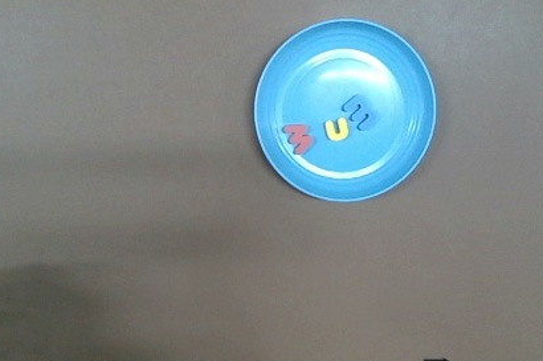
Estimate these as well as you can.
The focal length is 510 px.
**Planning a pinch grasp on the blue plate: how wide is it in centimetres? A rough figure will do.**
20

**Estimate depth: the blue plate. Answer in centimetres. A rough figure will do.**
57

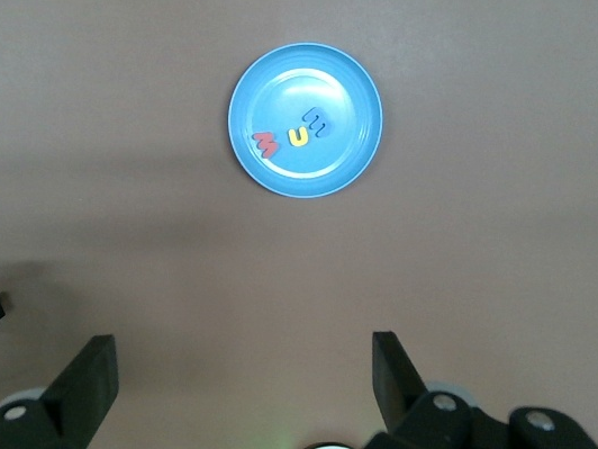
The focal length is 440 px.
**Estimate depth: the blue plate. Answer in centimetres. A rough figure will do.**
57

